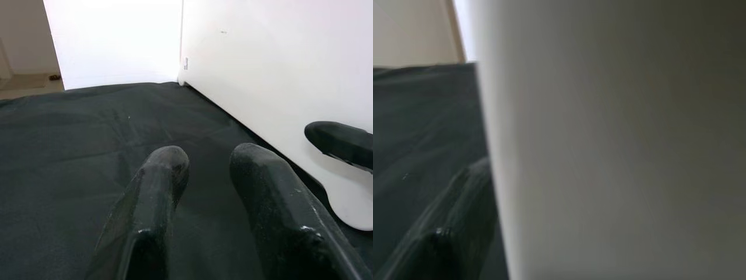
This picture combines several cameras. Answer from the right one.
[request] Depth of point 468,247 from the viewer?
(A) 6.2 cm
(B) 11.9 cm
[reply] A
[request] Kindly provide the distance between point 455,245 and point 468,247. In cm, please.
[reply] 0.5 cm
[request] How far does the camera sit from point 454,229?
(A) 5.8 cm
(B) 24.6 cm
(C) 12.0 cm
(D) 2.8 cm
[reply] A
